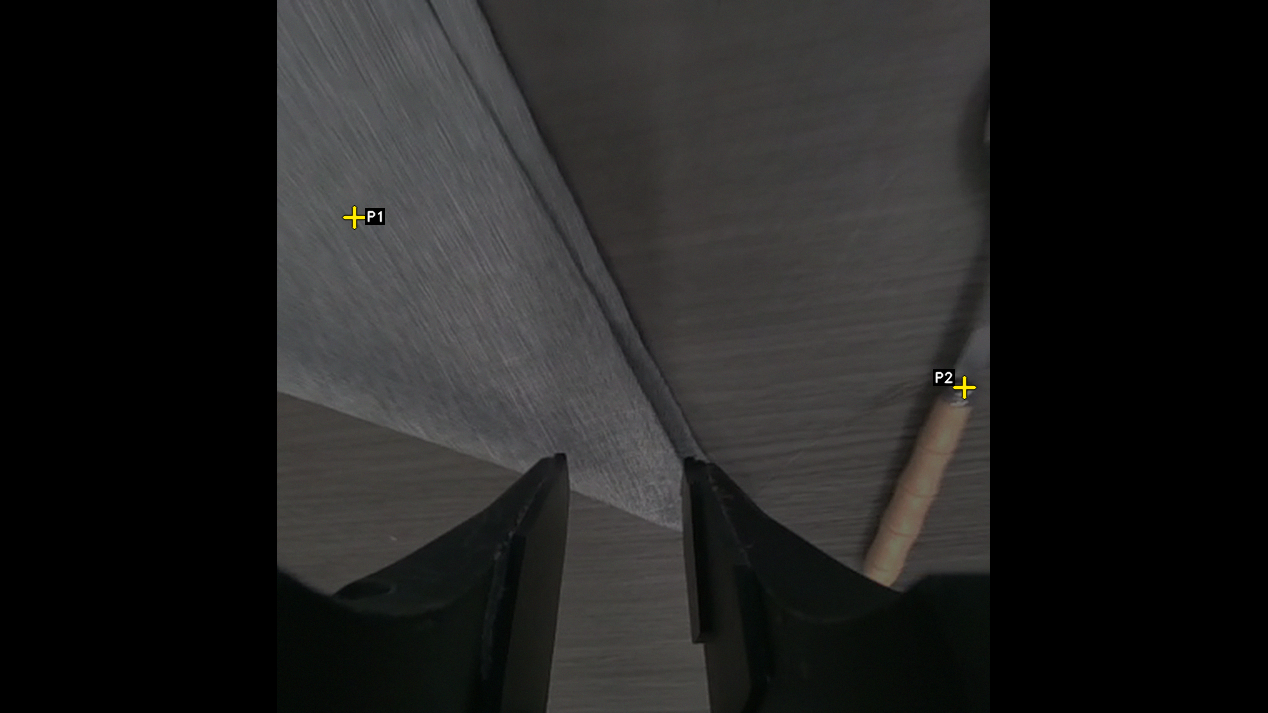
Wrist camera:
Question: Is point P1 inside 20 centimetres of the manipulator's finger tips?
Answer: yes

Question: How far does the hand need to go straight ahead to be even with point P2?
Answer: 3.9 centimetres

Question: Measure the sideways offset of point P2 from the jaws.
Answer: right 9.5 centimetres

